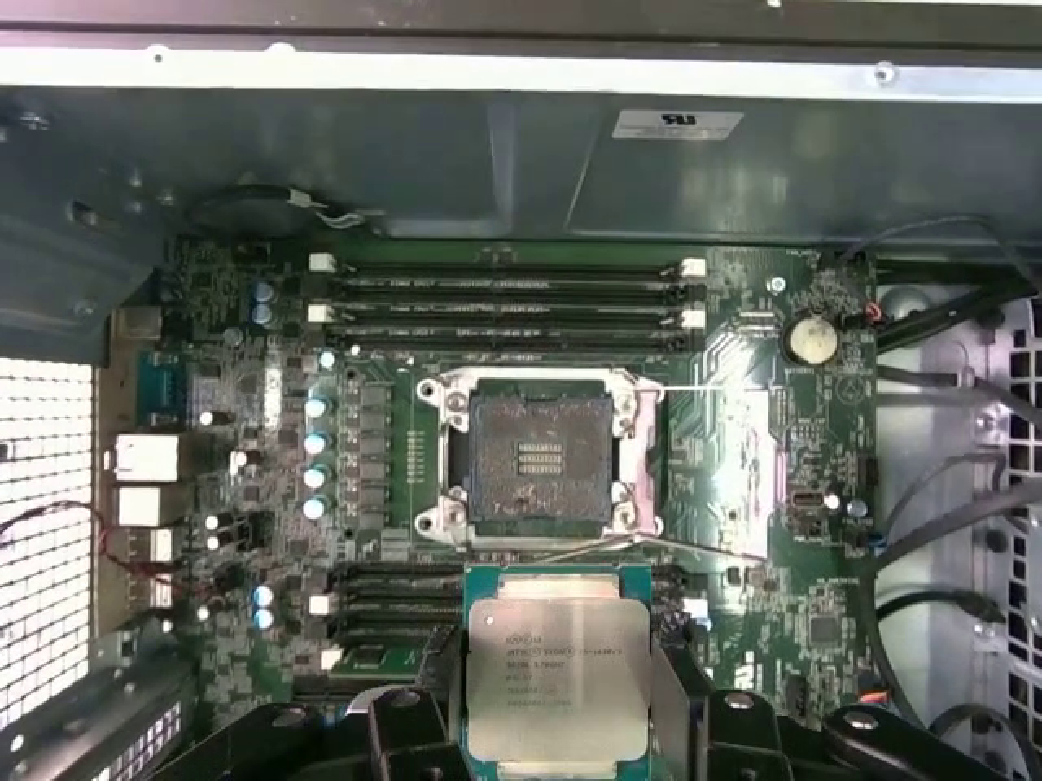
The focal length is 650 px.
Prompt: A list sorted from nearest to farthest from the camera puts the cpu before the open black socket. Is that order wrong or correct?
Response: correct

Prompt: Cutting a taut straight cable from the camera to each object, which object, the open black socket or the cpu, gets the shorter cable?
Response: the cpu

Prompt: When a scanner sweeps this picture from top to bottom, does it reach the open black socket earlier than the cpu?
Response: yes

